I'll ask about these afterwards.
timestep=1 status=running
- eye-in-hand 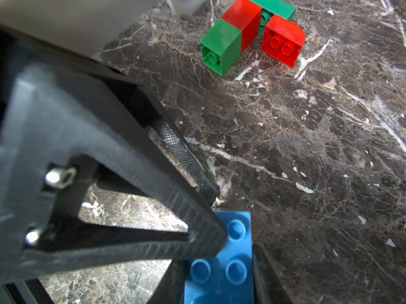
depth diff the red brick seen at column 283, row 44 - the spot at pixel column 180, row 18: -6.4 cm.
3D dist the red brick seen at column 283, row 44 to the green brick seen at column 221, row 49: 7.1 cm.
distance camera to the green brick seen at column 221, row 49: 18.9 cm.
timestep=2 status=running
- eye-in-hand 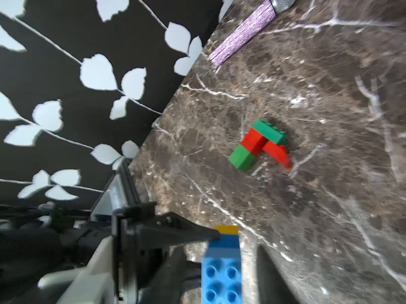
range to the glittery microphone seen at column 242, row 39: 44.2 cm.
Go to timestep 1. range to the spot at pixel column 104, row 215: 19.7 cm.
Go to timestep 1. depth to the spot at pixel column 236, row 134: 19.5 cm.
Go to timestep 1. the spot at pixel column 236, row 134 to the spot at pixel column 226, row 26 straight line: 11.4 cm.
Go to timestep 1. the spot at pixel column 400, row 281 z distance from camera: 13.4 cm.
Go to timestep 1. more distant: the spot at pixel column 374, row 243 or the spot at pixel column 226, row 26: The spot at pixel column 226, row 26.
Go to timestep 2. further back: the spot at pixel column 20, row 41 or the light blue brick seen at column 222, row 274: The spot at pixel column 20, row 41.
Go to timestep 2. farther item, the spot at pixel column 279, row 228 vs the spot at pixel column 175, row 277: The spot at pixel column 279, row 228.
